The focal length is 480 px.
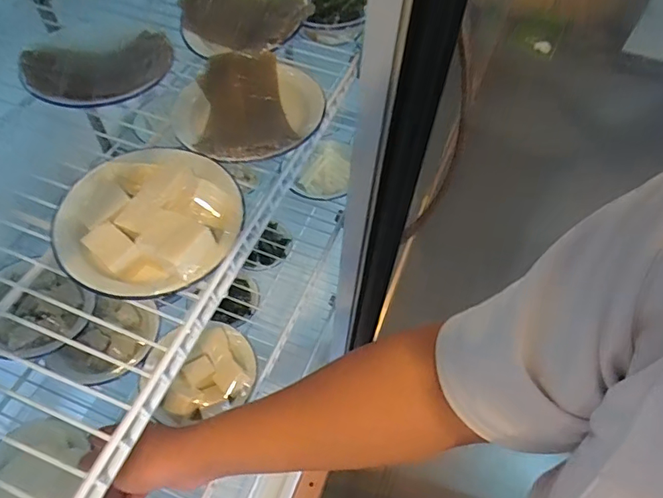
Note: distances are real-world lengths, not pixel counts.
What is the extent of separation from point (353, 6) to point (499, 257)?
801mm

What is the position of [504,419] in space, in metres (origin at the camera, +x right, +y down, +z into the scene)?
(0.110, 0.108, 0.306)

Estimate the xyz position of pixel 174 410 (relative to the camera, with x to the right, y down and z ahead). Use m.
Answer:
(-0.173, 0.178, 0.533)

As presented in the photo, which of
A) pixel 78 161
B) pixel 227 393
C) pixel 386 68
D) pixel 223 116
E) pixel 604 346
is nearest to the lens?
pixel 604 346

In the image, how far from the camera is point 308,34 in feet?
1.619

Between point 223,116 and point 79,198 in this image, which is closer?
point 79,198

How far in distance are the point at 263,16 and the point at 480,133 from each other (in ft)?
1.580

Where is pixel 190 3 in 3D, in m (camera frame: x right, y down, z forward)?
(-0.147, -0.256, 0.503)

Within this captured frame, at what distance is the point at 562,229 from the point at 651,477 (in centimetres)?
101.6

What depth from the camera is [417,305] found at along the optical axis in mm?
1232

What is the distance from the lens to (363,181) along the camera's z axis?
0.648m

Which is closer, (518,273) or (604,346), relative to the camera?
(604,346)

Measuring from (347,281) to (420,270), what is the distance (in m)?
0.424

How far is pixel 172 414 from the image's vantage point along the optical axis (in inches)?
20.98

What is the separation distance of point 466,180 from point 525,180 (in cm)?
12.3

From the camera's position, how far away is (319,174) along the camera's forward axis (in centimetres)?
75.3

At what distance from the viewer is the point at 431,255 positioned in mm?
1141

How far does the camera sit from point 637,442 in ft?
0.626

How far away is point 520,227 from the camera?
1.095m

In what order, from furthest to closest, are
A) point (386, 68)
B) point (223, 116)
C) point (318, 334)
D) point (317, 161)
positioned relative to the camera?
point (318, 334)
point (317, 161)
point (386, 68)
point (223, 116)

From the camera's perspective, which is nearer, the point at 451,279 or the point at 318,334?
the point at 318,334

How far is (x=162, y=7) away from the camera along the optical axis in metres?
0.530

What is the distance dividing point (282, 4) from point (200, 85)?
0.133 metres
